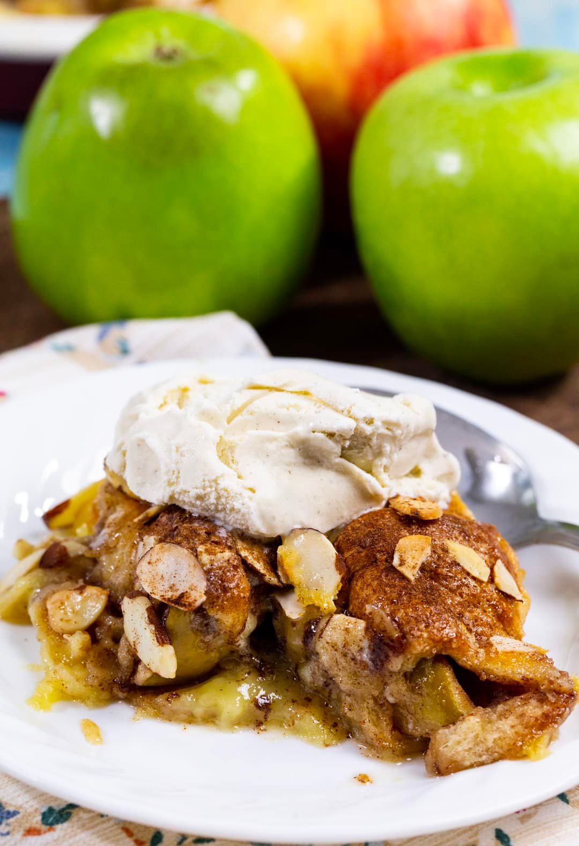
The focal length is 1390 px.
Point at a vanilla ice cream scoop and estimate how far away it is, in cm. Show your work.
Location: (279, 451)
Edges: (113, 446), (456, 461)
Size in pixels = sqrt((456 - 113)^2 + (461 - 446)^2) = 343 px
Real size ≈ 6.3 cm
Depth = focal length * real size / size in pixels = 1390 * 6.3 / 343 = 25.5 cm
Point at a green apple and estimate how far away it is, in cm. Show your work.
Location: (166, 174)
Edges: (88, 319), (243, 35)
Size in pixels = sqrt((243 - 88)^2 + (319 - 35)^2) = 324 px
Real size ≈ 8.4 cm
Depth = focal length * real size / size in pixels = 1390 * 8.4 / 324 = 36.0 cm
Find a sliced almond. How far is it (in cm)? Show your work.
Location: (311, 568)
Edges: (294, 529), (330, 611)
Size in pixels = sqrt((330 - 294)^2 + (611 - 529)^2) = 90 px
Real size ≈ 1.6 cm
Depth = focal length * real size / size in pixels = 1390 * 1.6 / 90 = 24.7 cm
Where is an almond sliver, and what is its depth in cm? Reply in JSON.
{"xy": [416, 507], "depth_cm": 25.0}
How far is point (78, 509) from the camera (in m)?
0.280
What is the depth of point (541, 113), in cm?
32.2
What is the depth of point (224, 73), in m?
0.356
